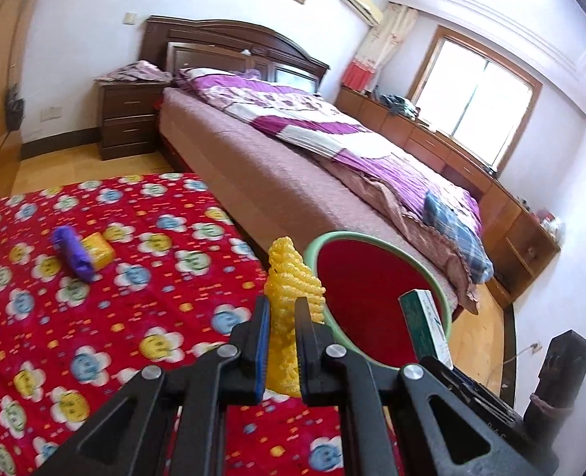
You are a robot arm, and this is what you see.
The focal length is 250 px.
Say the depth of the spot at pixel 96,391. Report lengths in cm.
12 centimeters
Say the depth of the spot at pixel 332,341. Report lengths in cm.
9 centimeters
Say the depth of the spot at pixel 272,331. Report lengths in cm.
11 centimeters
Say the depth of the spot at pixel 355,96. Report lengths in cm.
285 centimeters
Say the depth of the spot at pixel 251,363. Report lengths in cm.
7 centimeters
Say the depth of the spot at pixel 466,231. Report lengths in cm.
67 centimeters
